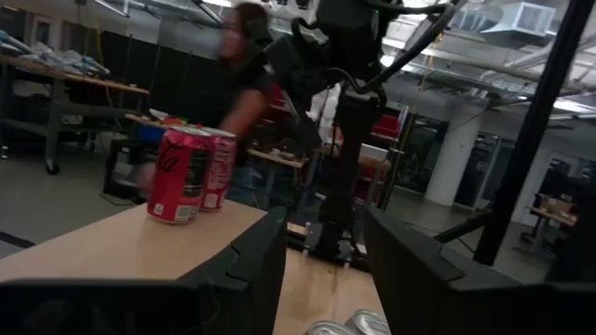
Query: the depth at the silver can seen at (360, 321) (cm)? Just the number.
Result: 34.6
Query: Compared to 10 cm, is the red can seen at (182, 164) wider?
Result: No.
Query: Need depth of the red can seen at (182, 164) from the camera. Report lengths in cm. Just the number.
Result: 37.9
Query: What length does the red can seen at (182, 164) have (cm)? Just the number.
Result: 12.8
